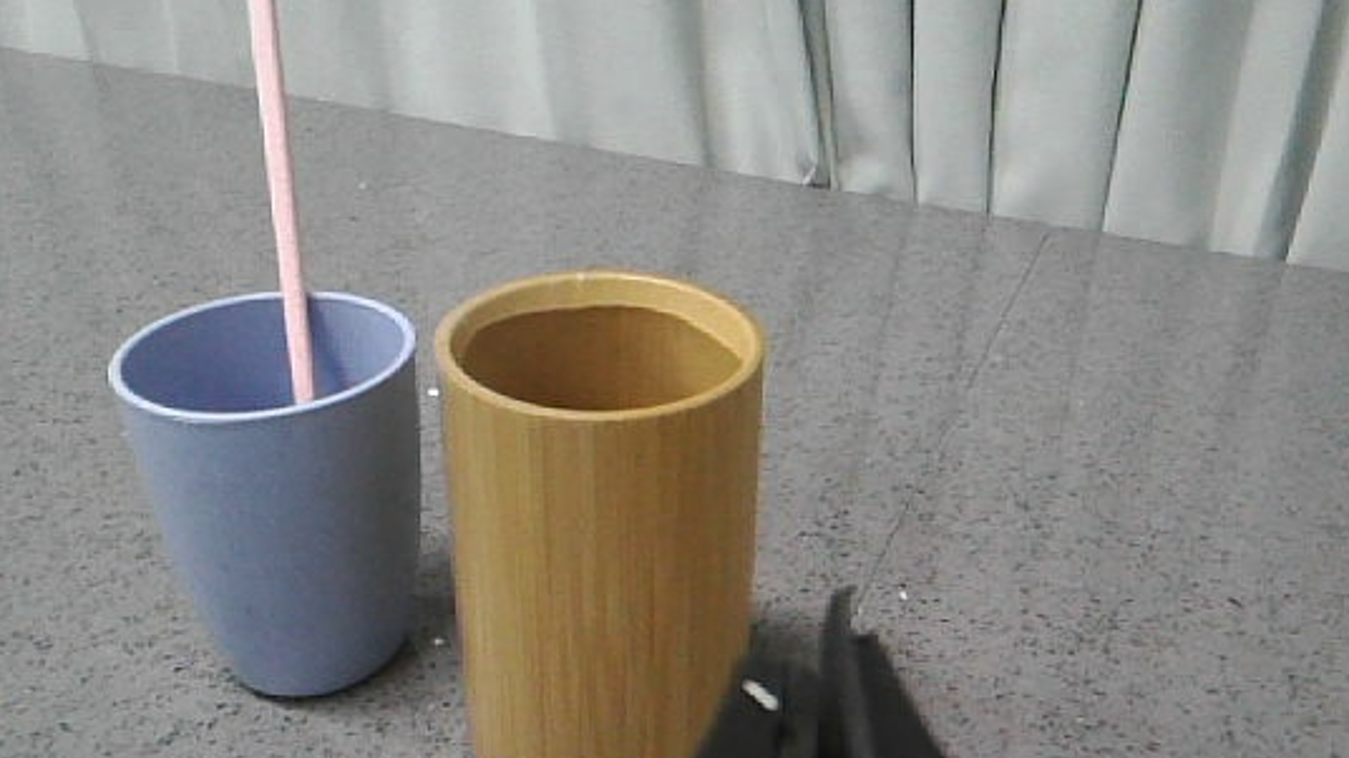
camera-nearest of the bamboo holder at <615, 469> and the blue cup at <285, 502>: The bamboo holder
